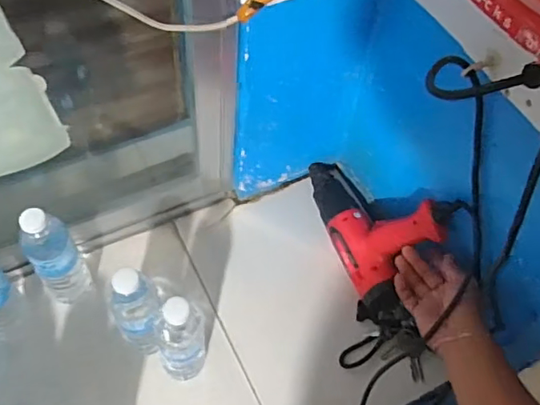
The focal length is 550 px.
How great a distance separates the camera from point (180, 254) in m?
0.896

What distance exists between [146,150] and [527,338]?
0.689 meters

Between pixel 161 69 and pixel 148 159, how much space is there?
0.173 metres

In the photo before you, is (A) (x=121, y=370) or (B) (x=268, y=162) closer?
(A) (x=121, y=370)

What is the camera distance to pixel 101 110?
104.0 cm

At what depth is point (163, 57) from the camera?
1.002 metres

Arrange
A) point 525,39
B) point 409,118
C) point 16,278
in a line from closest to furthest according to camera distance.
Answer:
point 525,39 → point 409,118 → point 16,278

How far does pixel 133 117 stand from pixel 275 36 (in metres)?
0.448

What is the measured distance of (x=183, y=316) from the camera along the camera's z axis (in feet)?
2.058

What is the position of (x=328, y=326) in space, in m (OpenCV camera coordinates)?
(0.092, 0.195, 0.856)

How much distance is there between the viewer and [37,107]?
0.630 m

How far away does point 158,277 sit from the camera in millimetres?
876

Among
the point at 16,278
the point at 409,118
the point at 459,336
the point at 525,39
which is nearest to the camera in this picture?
the point at 525,39

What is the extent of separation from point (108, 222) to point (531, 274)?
61.9 centimetres

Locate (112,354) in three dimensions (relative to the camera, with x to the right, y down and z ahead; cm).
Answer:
(-22.7, 21.9, 78.9)

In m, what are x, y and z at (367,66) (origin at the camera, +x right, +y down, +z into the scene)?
(0.142, -0.199, 0.800)

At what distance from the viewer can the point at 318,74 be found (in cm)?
79.4

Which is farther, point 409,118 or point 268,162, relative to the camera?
point 268,162

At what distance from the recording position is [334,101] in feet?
2.798

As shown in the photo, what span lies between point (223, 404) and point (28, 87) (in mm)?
491

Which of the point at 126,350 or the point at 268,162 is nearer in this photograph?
the point at 126,350

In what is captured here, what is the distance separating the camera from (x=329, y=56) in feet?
2.534

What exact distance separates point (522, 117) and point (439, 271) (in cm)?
24.9
